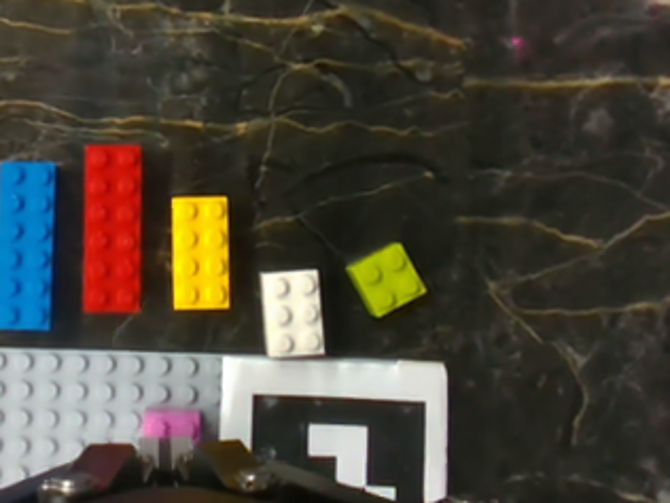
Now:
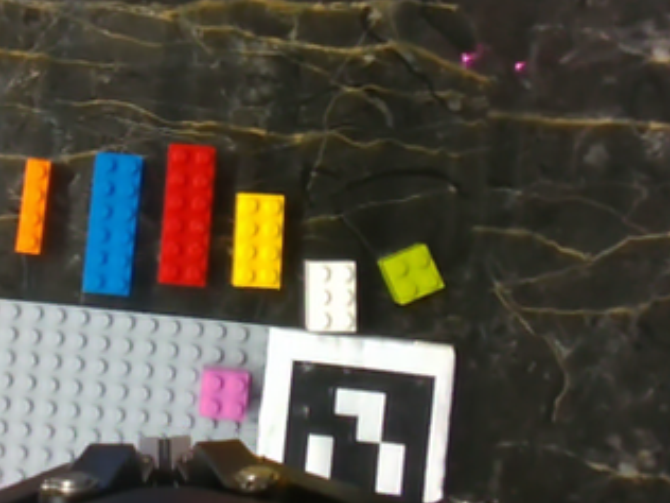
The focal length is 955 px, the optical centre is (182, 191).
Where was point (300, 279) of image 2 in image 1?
[255, 295]
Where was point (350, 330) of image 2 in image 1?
[318, 352]
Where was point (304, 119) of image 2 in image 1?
[246, 106]
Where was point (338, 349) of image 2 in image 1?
[306, 376]
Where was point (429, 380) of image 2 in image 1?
[418, 407]
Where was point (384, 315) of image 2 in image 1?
[359, 331]
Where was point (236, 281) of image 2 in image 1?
[177, 303]
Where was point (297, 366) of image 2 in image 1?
[259, 400]
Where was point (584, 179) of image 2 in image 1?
[585, 151]
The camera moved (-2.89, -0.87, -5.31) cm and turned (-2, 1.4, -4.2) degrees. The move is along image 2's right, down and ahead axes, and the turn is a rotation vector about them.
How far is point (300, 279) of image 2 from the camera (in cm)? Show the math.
Same point in image 1: (255, 295)
Lens distortion: small
Without the rotation = (255, 295) rotated by (2, -1.4, 4.2) degrees = (225, 265)
Disparity in x = 225 - 300 = -75 px
Pixels from centre = 225 - 182 = 43 px
Depth = (focal length * move right - pixels from centre * move ahead) / disparity = (955 * (-2.89) - 43 * (-5.31)) / (-75) = (-2759.95 - (-228.33)) / (-75) = -2531.62 / (-75) = 33.8 cm
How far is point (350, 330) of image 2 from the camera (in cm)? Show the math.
Same point in image 1: (318, 352)
Lens distortion: small
Without the rotation = (318, 352) rotated by (2, -1.4, 4.2) degrees = (283, 326)
Disparity in x = 283 - 350 = -67 px
Pixels from centre = 283 - 182 = 101 px
Depth = (focal length * move right - pixels from centre * move ahead) / disparity = (955 * (-2.89) - 101 * (-5.31)) / (-67) = (-2759.95 - (-536.31)) / (-67) = -2223.64 / (-67) = 33.2 cm
